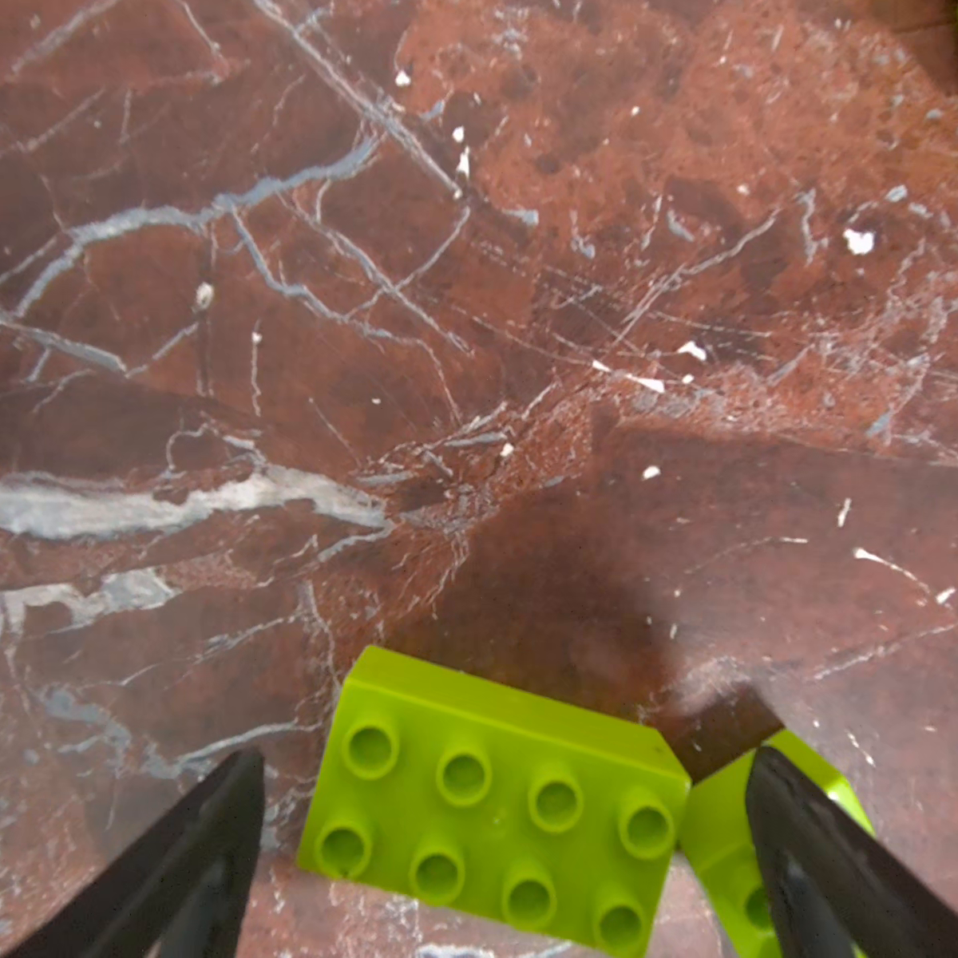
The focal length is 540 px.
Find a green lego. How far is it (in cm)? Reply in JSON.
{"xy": [498, 803], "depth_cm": 9.2}
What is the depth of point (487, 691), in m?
0.105
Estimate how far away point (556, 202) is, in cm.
11.3
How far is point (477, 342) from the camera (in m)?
0.112
